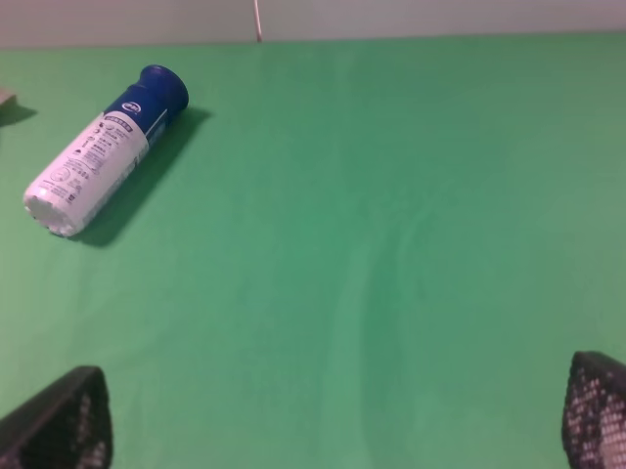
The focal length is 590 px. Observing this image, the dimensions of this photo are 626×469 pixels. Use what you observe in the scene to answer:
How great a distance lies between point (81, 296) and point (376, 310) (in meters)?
0.211

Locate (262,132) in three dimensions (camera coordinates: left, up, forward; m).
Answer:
(0.045, 0.098, 0.543)

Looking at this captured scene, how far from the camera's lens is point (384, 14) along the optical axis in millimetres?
619

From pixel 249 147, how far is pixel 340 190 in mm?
99

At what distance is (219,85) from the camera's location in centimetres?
59.5

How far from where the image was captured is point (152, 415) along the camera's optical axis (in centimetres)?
36.5

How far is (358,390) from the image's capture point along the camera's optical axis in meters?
0.370

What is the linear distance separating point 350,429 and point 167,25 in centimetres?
47.1

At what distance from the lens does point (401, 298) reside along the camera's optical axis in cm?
41.5

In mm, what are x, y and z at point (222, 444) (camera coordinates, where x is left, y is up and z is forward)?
(53, -121, 351)

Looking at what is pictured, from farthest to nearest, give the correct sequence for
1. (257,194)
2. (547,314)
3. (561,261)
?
(257,194) > (561,261) > (547,314)

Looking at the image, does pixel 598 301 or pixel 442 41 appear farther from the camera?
pixel 442 41

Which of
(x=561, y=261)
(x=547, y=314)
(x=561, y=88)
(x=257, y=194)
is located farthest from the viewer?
(x=561, y=88)

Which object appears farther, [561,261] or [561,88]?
[561,88]

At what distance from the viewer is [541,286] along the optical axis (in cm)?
41.8

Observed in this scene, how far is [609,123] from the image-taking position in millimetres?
534

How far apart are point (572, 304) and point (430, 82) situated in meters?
0.275

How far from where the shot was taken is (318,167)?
509mm

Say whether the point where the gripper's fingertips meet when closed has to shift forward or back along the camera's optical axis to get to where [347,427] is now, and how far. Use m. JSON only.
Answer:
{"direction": "forward", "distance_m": 0.235}

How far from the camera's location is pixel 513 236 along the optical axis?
44.9 cm

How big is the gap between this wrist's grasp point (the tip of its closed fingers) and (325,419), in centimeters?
25.2

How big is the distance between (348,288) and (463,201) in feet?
0.419

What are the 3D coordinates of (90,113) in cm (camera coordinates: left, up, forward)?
(21.2, 12.0, 57.0)

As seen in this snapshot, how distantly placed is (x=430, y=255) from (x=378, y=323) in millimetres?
74

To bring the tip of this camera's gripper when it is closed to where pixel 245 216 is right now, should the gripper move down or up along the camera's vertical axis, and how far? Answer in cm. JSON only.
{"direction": "up", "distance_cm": 4.9}

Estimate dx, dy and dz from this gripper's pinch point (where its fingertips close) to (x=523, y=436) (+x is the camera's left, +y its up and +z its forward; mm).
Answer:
(-120, -85, 229)
